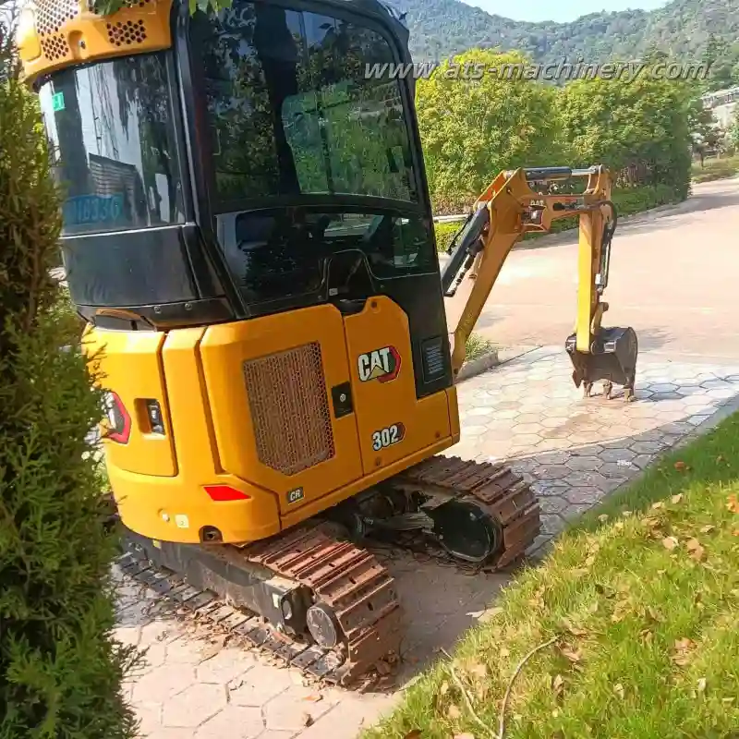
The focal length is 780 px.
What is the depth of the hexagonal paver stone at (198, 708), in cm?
384.0
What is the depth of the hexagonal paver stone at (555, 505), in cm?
568.9
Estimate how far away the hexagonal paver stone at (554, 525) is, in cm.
538.7
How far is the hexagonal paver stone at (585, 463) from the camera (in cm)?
634.0
